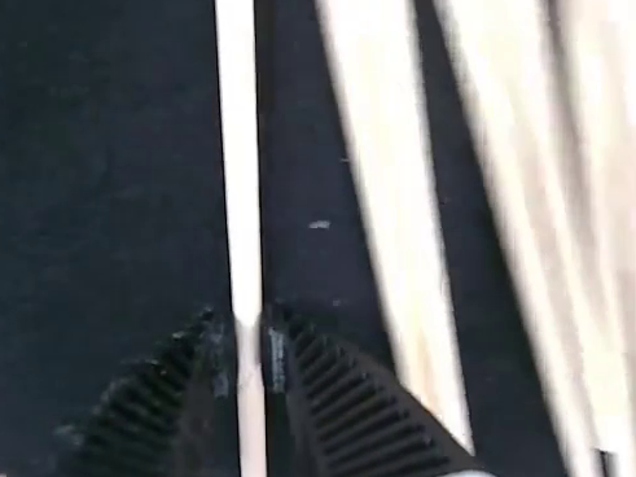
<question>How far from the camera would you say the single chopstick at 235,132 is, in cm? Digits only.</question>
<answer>10.7</answer>
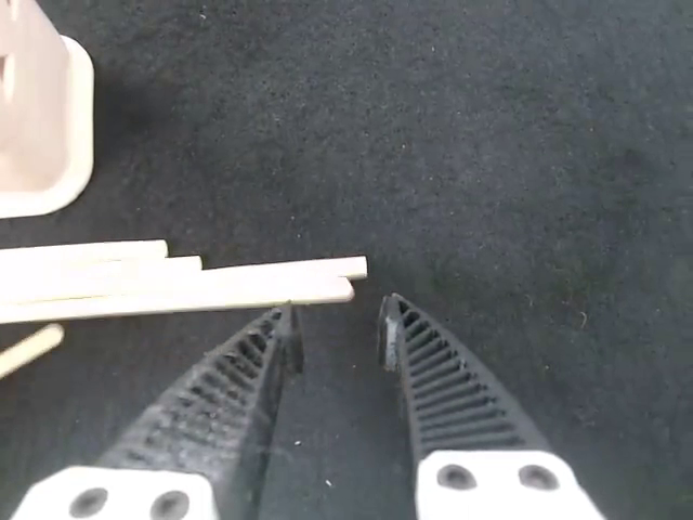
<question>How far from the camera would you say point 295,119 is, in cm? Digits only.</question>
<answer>18.3</answer>
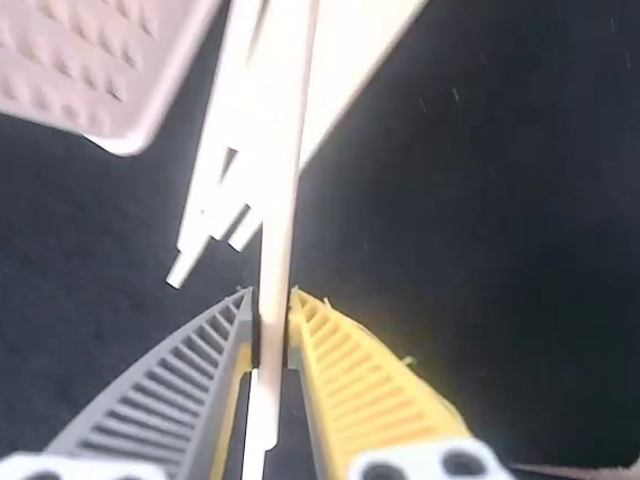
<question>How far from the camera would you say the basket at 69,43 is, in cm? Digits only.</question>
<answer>17.5</answer>
